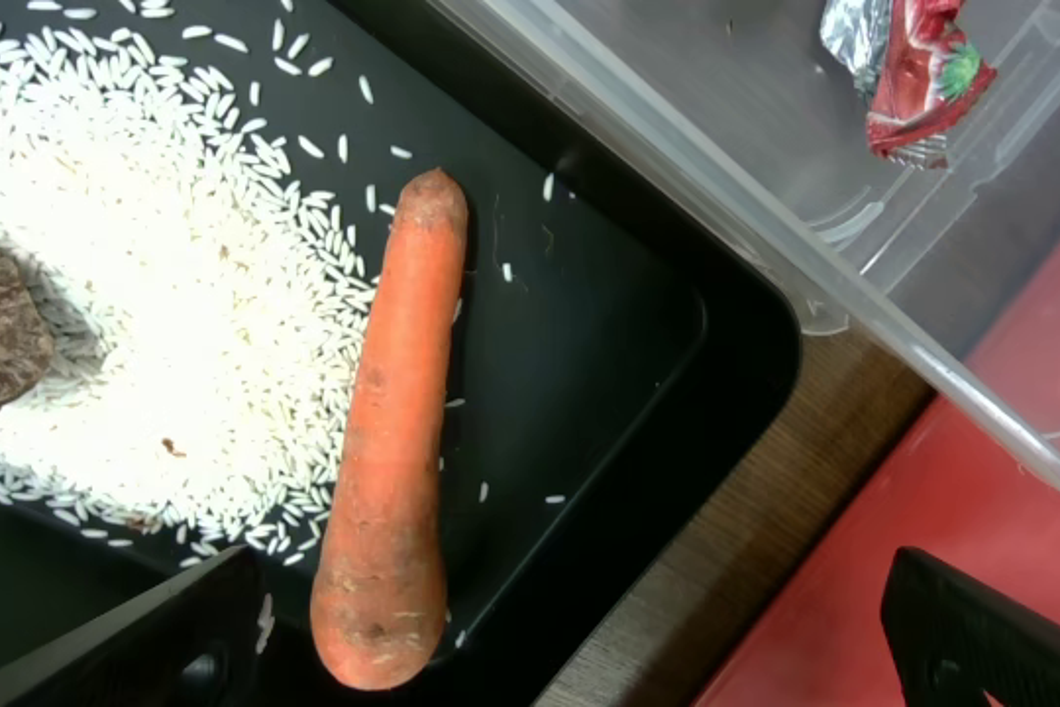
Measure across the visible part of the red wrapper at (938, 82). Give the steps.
Real size: about 2.4 cm
Edges: (881, 71), (983, 92)
Size in pixels = sqrt((983 - 881)^2 + (92 - 71)^2) = 104 px
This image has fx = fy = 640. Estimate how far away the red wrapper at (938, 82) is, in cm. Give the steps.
Distance from the camera = focal length * real size / size in pixels = 640 * 2.4 / 104 = 14.8 cm
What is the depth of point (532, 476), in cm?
20.7
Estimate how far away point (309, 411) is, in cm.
18.4
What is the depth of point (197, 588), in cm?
7.9
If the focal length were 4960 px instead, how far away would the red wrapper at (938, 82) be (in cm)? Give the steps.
Distance from the camera = focal length * real size / size in pixels = 4960 * 2.4 / 104 = 114.5 cm
